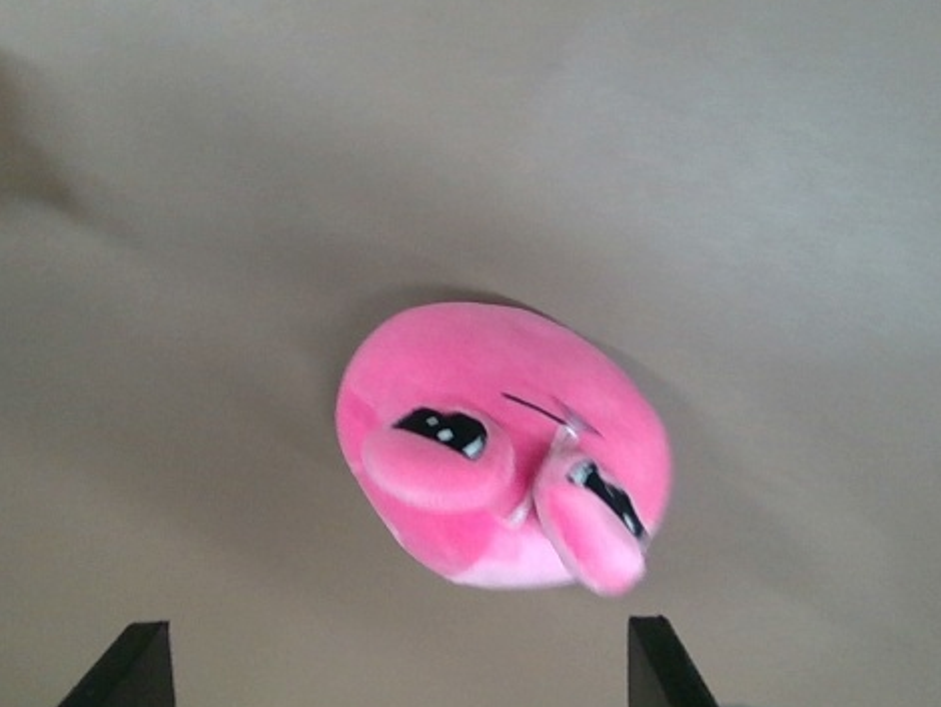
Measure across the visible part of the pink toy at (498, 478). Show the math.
Physical span ≈ 15.0 cm
Edges: (487, 585), (518, 308)
Span in the image = √((518 − 487)² + (585 − 308)²) = 279 px
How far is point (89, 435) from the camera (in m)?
0.565
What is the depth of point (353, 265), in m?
0.499
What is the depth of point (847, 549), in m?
0.469
